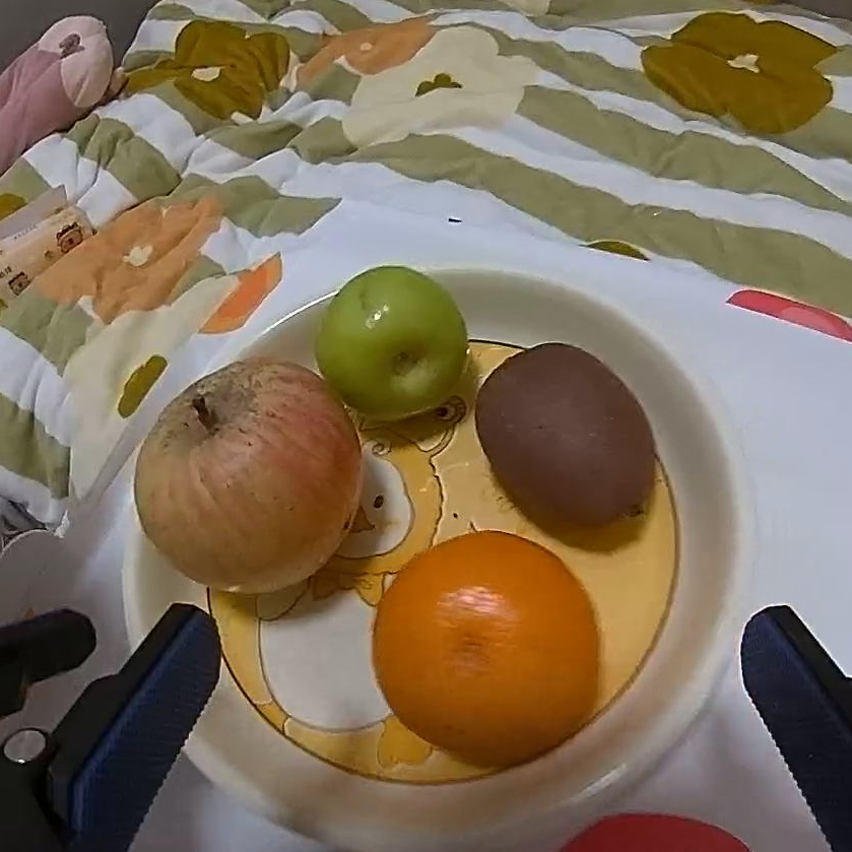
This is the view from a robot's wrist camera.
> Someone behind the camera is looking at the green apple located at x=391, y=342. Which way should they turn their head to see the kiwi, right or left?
right
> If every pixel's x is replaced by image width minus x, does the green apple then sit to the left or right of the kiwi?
right
